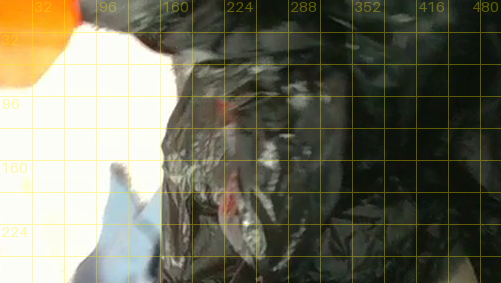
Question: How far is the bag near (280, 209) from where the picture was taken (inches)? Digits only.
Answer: 4.4

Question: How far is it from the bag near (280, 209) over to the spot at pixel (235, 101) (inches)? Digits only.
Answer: 1.1

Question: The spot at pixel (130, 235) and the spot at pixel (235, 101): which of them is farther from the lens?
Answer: spot at pixel (130, 235)

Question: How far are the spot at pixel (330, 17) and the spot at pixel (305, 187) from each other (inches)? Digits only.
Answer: 1.6

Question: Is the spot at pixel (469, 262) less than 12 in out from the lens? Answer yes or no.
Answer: Yes.

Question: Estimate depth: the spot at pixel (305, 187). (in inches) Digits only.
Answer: 4.5

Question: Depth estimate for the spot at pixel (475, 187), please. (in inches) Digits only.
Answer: 7.0

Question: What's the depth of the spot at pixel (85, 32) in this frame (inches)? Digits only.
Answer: 20.7

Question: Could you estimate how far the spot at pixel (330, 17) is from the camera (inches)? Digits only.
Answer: 5.1

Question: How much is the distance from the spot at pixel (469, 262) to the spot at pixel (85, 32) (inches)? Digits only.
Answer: 16.9

